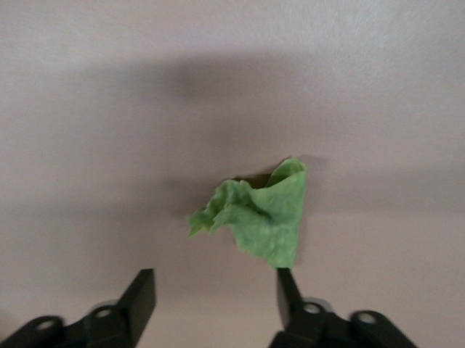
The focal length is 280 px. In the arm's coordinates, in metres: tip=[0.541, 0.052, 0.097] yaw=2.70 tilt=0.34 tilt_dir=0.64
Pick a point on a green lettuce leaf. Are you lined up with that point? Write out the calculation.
Green lettuce leaf: at (262, 217)
Going straight down, the gripper lands at: (235, 209)
Offset right in the picture: about 0.023 m
Offset up in the picture: about -0.008 m
Picture right, in the arm's axes = (cos(yaw), sin(yaw)) = (cos(2.70), sin(2.70)) = (-0.904, 0.427)
Picture up, in the arm's axes = (-sin(yaw), cos(yaw)) = (-0.427, -0.904)
Move = offset right * picture right + offset up * picture up = 0.023 * (-0.904, 0.427) + (-0.008) * (-0.427, -0.904) = (-0.017, 0.017) m
Goal = tip + move = (0.541, 0.052) + (-0.017, 0.017) = (0.524, 0.069) m
Length of the move = sqrt((-0.017)^2 + 0.017^2) = 0.024 m
Lined up (within 0.02 m)? 0.024 >= 0.02, so no
